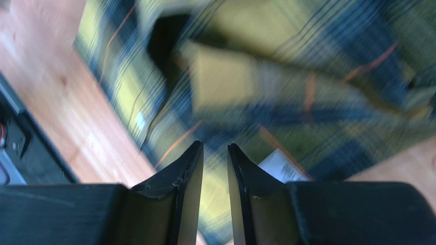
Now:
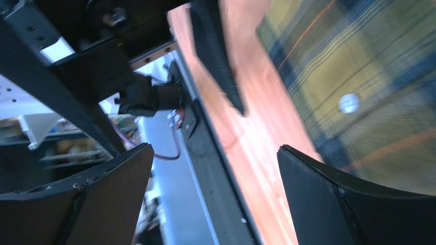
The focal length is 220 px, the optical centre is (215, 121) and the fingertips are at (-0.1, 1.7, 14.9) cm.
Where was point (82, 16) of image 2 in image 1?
out of view
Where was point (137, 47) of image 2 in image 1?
out of view
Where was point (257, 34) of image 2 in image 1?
[75, 48]
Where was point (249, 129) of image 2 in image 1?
[89, 138]
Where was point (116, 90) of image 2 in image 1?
out of view
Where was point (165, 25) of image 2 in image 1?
out of view
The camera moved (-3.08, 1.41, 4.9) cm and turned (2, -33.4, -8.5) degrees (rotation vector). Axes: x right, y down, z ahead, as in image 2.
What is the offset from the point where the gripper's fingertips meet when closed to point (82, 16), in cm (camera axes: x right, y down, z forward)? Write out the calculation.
Same point in image 1: out of view, so can't triangulate
Depth by eye ≈ 13.5 cm
Right of the camera = (x - centre x) * depth / focal length = (82 - 215) * 13.5 / 220 = -8.2 cm
Down from the camera = (y - centre y) * depth / focal length = (16 - 121) * 13.5 / 220 = -6.4 cm
From the fingertips = (right, down, depth) - fingertips = (-8.2, -6.4, 13.5) - (-0.1, 1.7, 14.9) = (-8.1, -8.1, -1.4) cm
Between the fingers? no
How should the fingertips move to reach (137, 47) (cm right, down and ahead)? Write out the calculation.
Same point in image 1: out of view, so can't triangulate
Depth by eye ≈ 17.3 cm
Right of the camera = (x - centre x) * depth / focal length = (137 - 215) * 17.3 / 220 = -6.1 cm
Down from the camera = (y - centre y) * depth / focal length = (47 - 121) * 17.3 / 220 = -5.8 cm
From the fingertips = (right, down, depth) - fingertips = (-6.1, -5.8, 17.3) - (-0.1, 1.7, 14.9) = (-6.0, -7.5, 2.4) cm
Between the fingers? no
